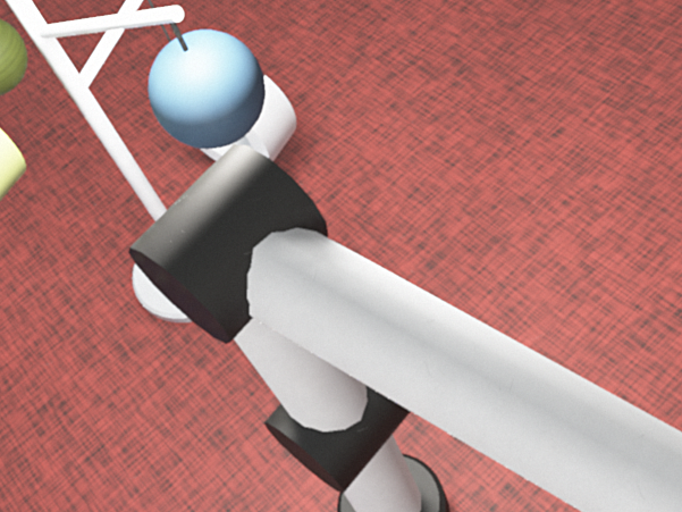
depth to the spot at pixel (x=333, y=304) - 15.3 inches
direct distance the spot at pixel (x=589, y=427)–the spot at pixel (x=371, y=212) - 21.2 inches
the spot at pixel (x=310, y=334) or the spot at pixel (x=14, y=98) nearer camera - The spot at pixel (x=310, y=334)
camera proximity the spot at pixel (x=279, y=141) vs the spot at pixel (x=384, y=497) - The spot at pixel (x=384, y=497)
